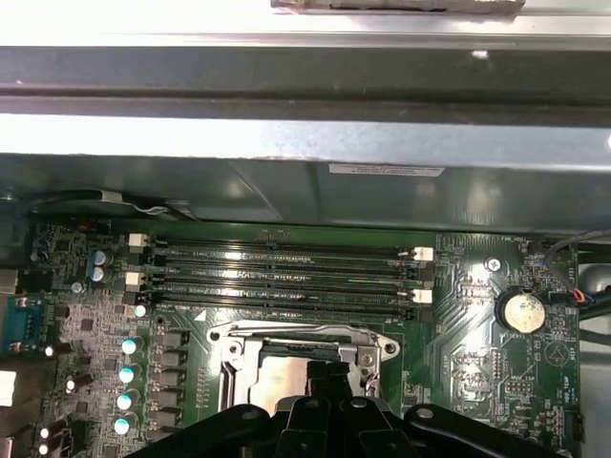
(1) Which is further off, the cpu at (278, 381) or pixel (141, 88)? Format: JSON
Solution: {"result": "cpu at (278, 381)"}
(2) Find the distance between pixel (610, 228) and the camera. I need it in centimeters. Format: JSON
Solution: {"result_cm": 16.2}
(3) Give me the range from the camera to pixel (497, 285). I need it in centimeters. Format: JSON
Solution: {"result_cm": 19.8}
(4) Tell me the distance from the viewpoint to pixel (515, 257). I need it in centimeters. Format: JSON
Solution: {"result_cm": 19.8}
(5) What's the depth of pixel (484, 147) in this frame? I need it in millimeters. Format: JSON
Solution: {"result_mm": 58}
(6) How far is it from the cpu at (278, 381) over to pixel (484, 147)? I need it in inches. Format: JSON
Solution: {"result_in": 6.6}
